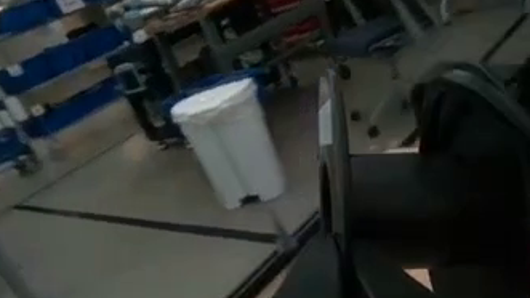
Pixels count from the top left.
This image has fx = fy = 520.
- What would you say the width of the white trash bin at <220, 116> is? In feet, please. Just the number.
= 1.3
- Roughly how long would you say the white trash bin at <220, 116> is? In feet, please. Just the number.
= 2.0
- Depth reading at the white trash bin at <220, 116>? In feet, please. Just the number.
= 8.4
